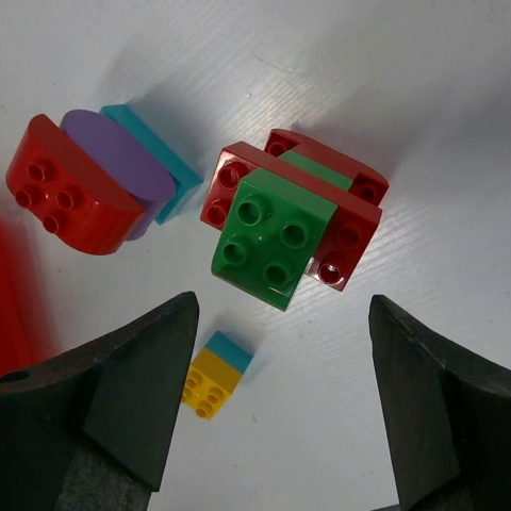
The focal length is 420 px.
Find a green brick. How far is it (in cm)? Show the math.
Position in the image: (278, 220)
Edge pixels: (241, 288), (293, 184)
Size in pixels = √((293 − 241)² + (288 − 184)²) = 116 px
Actual size ≈ 4.1 cm
Distance from the camera = focal length × actual size ÷ size in pixels = 420 × 4.1 ÷ 116 = 14.8 cm
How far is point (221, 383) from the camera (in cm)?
25.6
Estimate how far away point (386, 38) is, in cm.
19.1
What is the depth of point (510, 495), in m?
0.057
